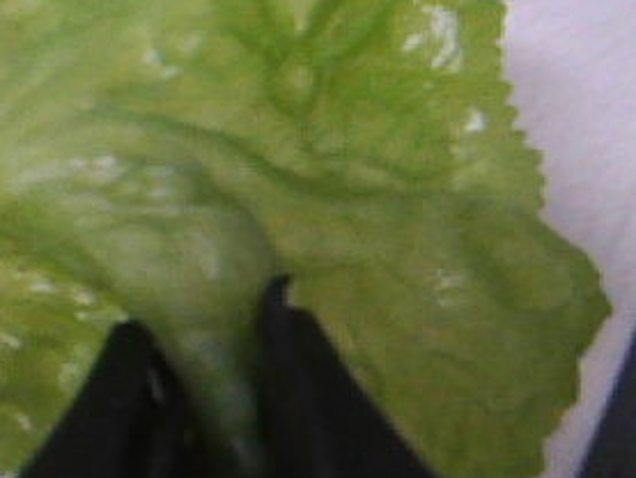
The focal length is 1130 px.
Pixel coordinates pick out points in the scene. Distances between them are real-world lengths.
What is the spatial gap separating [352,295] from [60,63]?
0.135ft

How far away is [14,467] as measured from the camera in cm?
12.4

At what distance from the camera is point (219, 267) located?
0.11 m

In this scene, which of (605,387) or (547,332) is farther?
(605,387)

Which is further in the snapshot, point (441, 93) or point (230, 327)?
point (441, 93)

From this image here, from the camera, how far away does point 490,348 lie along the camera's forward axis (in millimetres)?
135

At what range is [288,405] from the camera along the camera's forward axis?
0.316ft

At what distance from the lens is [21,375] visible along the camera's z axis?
0.410ft

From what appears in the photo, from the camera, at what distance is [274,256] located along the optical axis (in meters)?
0.12

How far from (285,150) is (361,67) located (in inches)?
0.66

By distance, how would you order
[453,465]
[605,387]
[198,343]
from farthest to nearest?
[605,387] → [453,465] → [198,343]

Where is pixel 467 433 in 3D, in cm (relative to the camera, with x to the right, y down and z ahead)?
(1.6, 2.1, 13.3)

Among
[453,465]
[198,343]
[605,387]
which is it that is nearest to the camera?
[198,343]

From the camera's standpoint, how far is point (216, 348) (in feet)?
0.35

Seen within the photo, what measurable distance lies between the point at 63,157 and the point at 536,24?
5.99 inches

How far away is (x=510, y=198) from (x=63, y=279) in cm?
5.6

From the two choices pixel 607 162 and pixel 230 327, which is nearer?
pixel 230 327

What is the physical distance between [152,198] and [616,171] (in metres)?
0.15

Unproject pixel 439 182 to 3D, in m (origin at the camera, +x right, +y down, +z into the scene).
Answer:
(0.015, -0.007, 0.139)

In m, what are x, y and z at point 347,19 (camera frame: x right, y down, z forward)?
(0.004, -0.027, 0.137)

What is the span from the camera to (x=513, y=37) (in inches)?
9.57

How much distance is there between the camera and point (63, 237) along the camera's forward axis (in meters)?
0.12
